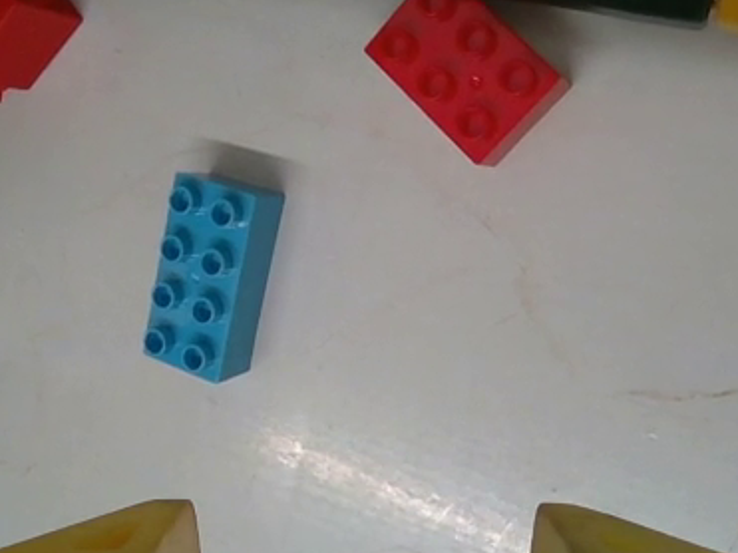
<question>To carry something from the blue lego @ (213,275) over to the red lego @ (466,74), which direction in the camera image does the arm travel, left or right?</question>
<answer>right</answer>
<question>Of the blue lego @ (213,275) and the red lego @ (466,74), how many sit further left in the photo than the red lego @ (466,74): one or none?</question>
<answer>one</answer>
